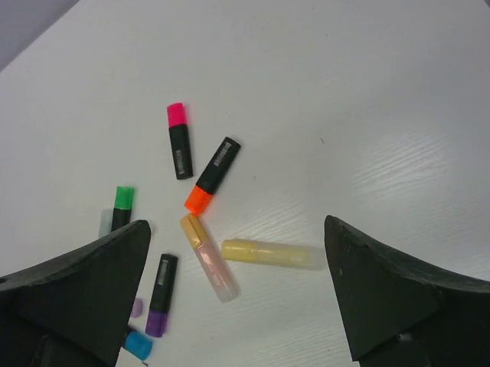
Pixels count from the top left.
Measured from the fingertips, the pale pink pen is 235 millimeters away.
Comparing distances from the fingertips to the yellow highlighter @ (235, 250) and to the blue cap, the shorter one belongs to the yellow highlighter.
